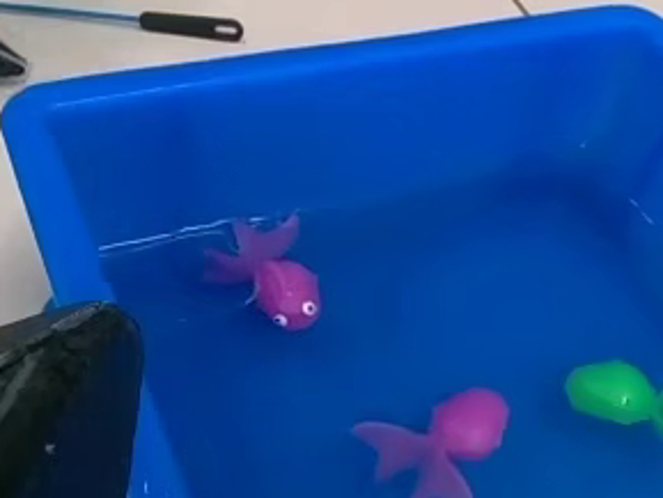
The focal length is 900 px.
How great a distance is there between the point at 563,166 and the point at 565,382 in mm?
73

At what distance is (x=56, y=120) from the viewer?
8.35 inches

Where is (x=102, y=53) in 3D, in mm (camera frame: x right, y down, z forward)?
(-86, -74, 345)

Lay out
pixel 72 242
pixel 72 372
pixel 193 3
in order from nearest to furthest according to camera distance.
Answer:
pixel 72 372
pixel 72 242
pixel 193 3

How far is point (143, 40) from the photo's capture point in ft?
1.161

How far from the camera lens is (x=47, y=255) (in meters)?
0.185

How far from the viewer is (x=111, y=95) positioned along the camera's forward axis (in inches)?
8.46

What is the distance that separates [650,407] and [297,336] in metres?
0.098

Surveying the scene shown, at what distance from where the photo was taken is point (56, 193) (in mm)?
194

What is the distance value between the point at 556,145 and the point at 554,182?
0.016 m

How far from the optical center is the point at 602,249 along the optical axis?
29.3 cm

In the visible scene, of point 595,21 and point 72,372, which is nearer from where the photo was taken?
point 72,372

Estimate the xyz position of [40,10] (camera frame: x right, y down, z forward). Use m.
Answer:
(-0.113, -0.093, 0.355)

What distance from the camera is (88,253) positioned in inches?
7.37

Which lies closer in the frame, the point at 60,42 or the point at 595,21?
the point at 595,21

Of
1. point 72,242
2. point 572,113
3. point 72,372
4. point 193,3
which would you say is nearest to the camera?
point 72,372

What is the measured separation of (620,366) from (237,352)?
10.4 cm

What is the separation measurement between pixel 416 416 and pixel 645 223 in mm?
113

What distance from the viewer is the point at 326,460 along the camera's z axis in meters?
0.223

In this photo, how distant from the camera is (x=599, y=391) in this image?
236mm

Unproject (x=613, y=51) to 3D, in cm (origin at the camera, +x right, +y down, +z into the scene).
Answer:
(8.2, -5.7, 25.6)
